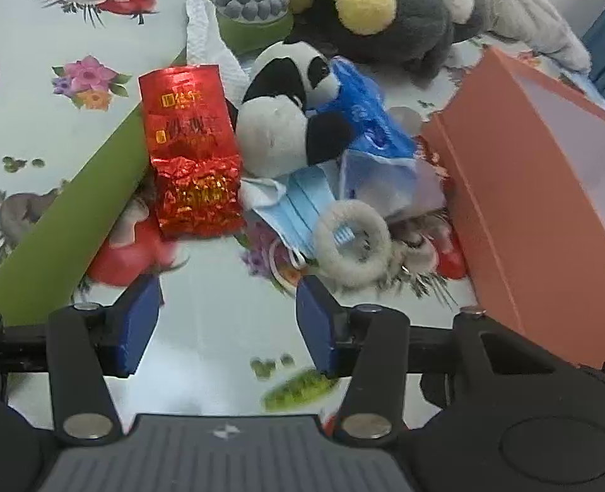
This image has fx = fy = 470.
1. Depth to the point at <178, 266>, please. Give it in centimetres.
about 25.9 centimetres
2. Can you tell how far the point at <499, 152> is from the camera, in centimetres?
about 35.4 centimetres
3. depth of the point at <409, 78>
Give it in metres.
about 0.515 metres
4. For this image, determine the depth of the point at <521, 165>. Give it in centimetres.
about 33.1 centimetres
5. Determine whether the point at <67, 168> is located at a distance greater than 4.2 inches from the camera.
yes
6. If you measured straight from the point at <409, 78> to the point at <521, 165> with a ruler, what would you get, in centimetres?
about 23.1 centimetres
